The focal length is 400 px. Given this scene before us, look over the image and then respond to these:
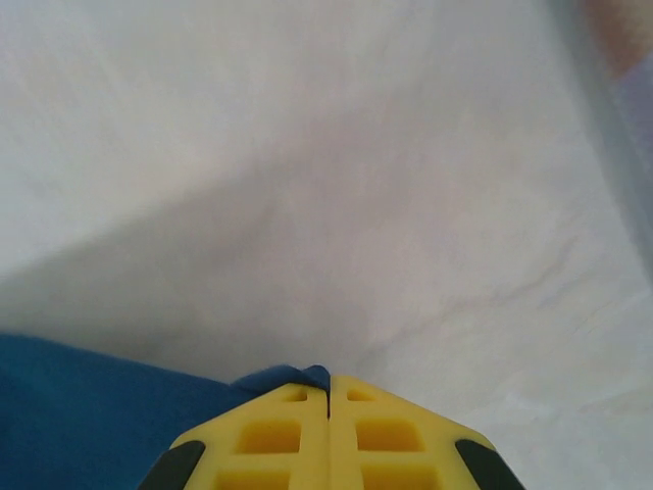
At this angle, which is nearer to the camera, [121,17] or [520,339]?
[520,339]

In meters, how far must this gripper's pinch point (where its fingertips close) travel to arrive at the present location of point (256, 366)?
0.195

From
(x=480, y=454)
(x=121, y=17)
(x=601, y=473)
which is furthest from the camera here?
(x=121, y=17)

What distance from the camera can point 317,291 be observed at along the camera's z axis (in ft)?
0.927

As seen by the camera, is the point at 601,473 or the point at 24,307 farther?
the point at 24,307

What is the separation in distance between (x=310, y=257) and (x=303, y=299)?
1.18 inches

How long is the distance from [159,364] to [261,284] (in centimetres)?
9.1

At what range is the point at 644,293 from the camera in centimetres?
26.9

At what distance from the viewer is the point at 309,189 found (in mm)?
296

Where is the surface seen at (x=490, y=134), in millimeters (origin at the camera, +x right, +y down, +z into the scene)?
(125, -83, 295)

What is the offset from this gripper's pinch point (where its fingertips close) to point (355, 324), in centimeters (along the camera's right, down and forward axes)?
(2.2, 1.8, 18.4)

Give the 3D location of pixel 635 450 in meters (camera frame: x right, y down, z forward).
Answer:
(0.199, 0.130, 0.253)

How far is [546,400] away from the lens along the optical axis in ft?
0.856

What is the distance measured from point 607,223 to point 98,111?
0.392m

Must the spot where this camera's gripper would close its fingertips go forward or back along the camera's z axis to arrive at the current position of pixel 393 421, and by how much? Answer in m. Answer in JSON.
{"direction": "back", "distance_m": 0.023}

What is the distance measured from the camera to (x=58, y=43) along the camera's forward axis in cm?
33.1

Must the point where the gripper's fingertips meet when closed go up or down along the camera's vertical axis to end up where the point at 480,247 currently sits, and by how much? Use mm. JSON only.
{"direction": "up", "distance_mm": 34}

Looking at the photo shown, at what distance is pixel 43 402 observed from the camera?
278 millimetres

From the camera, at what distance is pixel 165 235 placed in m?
0.296

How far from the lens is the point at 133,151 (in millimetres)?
310

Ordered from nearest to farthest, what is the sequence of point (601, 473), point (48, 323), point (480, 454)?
point (480, 454) → point (601, 473) → point (48, 323)

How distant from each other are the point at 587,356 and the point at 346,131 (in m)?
0.228

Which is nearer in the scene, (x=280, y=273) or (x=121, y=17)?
(x=280, y=273)

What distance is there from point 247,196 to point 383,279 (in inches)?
4.57

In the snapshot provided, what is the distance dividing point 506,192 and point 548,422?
15.6 cm

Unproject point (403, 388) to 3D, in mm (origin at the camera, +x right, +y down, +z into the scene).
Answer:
(55, 95, 267)

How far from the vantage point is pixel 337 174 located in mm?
297
